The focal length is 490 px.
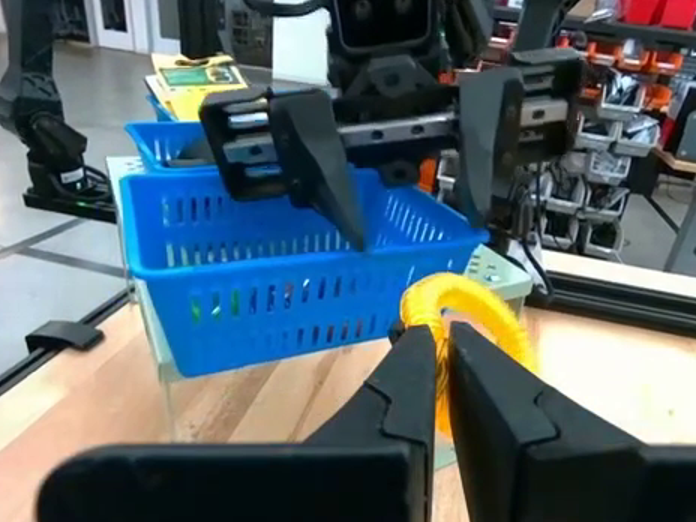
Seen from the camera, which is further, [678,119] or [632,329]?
[678,119]

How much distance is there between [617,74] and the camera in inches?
70.32

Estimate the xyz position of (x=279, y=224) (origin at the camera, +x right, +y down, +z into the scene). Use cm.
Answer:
(-4.0, -2.2, 29.6)

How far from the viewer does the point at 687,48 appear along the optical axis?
1.721 metres

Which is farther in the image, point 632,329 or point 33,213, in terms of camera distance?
point 33,213

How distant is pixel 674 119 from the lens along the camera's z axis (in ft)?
5.908

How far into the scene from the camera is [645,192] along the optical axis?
3.567 meters

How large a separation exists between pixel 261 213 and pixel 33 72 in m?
0.559

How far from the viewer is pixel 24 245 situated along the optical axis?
7.641 ft

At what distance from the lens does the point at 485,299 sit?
13.4cm

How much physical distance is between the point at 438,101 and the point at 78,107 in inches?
187.60

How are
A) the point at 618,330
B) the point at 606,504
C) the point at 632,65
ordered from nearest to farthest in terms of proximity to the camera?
the point at 606,504 → the point at 618,330 → the point at 632,65

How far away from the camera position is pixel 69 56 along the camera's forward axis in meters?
5.600

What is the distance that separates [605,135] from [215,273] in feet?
6.797

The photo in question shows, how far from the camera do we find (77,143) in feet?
2.315

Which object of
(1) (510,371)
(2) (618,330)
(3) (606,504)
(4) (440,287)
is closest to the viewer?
(3) (606,504)

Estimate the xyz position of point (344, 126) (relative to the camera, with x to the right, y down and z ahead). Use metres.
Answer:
(-0.001, -0.065, 0.235)

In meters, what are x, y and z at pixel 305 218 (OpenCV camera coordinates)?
(-0.025, -0.026, 0.299)

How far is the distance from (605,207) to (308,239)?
2.050 metres

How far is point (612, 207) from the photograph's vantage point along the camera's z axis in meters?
1.993

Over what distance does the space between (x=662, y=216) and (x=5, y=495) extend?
3934mm

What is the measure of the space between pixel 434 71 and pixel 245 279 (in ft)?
0.453
